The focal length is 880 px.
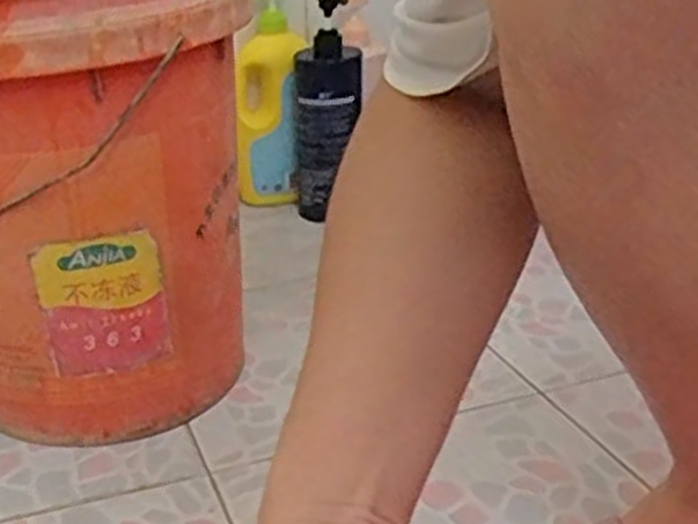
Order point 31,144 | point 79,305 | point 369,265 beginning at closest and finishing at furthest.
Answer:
point 369,265
point 31,144
point 79,305

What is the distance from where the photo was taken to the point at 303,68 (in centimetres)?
107.2

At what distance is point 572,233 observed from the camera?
0.319m

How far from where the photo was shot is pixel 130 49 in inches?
22.75

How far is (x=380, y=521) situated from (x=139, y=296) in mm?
400

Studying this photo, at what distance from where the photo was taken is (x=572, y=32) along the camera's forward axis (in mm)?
226

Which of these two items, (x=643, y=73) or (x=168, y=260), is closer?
(x=643, y=73)

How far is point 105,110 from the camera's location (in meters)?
0.583

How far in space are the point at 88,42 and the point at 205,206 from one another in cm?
17.2

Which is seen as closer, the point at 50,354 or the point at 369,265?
the point at 369,265

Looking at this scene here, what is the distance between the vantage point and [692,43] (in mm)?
215

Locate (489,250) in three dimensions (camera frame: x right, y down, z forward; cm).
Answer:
(5.5, -0.4, 37.0)

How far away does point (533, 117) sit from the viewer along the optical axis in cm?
26.8

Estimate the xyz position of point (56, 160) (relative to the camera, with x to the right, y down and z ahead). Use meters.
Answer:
(-0.201, -0.071, 0.588)

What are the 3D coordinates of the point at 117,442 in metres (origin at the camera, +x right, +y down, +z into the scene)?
(-0.194, 0.152, 0.713)

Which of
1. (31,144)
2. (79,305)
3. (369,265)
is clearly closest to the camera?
(369,265)

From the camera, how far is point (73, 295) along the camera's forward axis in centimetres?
64.5

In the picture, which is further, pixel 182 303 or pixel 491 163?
pixel 182 303

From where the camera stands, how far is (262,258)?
1055 mm

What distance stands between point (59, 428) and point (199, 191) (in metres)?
0.229

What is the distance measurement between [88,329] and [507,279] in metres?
0.388

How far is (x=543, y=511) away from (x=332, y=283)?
36.2cm

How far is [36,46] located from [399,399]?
0.356 meters
